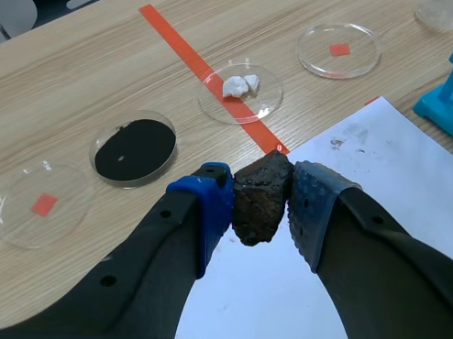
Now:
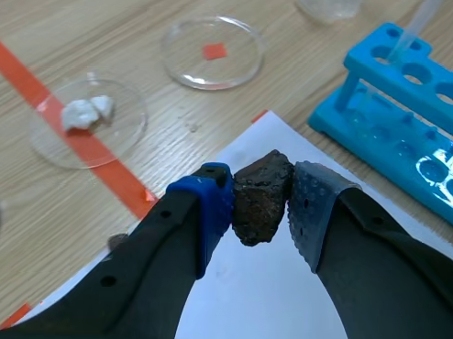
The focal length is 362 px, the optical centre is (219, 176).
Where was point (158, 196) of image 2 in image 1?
[288, 148]
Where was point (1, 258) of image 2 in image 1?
[178, 173]
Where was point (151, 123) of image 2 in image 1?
[286, 98]
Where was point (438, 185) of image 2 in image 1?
out of view
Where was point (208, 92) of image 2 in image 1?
[332, 79]
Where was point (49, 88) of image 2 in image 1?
[212, 68]
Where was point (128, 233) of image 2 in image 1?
hidden
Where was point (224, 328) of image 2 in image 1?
hidden
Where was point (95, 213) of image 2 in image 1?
[242, 153]
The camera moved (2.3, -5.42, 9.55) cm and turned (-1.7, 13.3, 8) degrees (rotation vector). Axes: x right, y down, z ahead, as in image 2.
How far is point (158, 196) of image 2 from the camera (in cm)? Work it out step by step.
Same point in image 1: (288, 148)
Lens distortion: small
Corrected for the turn = (288, 148) rotated by (1.7, -13.3, -8) degrees = (198, 134)
Shift in y = 134 - 196 = -62 px
Pixels from centre = 134 - 176 = -42 px
Depth = (focal length × move down - pixels from centre × move ahead) / shift = (362 × (-5.42) - (-42) × 9.55) / (-62) = (-1962.04 - (-401.1)) / (-62) = -1560.94 / (-62) = 25.2 cm
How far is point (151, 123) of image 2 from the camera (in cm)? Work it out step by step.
Same point in image 1: (286, 98)
Lens distortion: small
Corrected for the turn = (286, 98) rotated by (1.7, -13.3, -8) degrees = (189, 85)
Shift in x = 189 - 151 = 38 px
Pixels from centre = 189 - 219 = -30 px
Depth = (focal length × move right - pixels from centre × move ahead) / shift = (362 × 2.3 - (-30) × 9.55) / 38 = (832.6 - (-286.5)) / 38 = 1119.1 / 38 = 29.4 cm
